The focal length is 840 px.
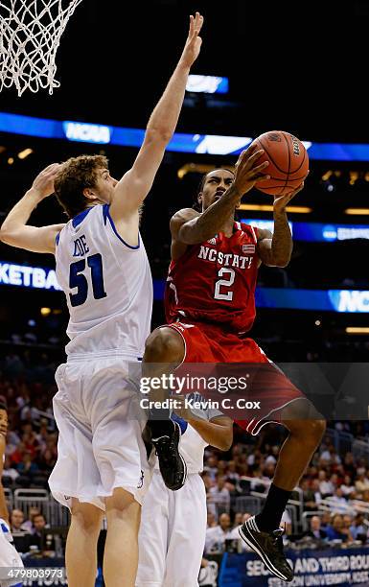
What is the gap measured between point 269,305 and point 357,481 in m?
9.37

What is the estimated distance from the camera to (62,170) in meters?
4.52

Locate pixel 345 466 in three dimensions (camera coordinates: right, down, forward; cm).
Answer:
(323, 347, 1684)

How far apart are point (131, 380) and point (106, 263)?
0.59 meters

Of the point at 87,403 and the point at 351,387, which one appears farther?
the point at 351,387

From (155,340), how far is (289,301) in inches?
816

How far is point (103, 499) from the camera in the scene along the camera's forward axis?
4.04 m

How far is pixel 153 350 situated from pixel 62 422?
584mm

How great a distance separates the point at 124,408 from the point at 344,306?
2178 cm

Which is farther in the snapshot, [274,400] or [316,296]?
[316,296]

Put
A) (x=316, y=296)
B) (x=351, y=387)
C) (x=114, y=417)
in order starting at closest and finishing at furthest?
1. (x=114, y=417)
2. (x=351, y=387)
3. (x=316, y=296)

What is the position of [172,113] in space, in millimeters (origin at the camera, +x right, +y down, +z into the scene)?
(-61, -882, 4129)

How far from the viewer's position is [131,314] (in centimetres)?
421

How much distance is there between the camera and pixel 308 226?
85.4 feet

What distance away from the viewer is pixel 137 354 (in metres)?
4.26

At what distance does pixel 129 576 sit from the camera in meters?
3.77

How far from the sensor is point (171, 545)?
15.8ft

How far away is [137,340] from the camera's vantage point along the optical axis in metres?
4.25

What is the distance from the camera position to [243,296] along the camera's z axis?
495 centimetres

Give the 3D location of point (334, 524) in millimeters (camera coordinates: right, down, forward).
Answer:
(2270, 3499, 12766)

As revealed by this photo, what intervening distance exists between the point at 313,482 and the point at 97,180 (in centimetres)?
1157

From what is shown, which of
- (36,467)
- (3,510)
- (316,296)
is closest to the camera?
(3,510)

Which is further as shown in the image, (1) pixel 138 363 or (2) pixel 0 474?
(2) pixel 0 474
